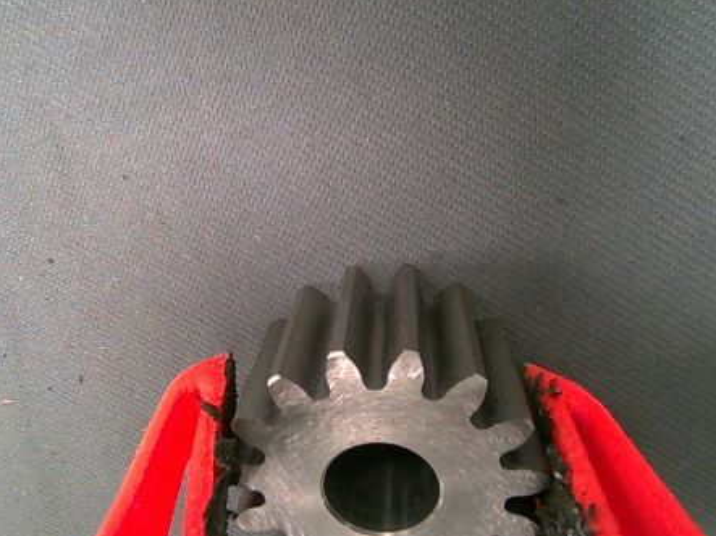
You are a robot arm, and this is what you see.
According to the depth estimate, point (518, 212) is 9.5 cm from the camera.
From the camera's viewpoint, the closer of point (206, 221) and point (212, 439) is point (212, 439).
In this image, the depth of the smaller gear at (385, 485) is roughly 8.7 cm.
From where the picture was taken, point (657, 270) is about 9.7 cm away.
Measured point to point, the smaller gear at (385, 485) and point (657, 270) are 5.1 cm apart.
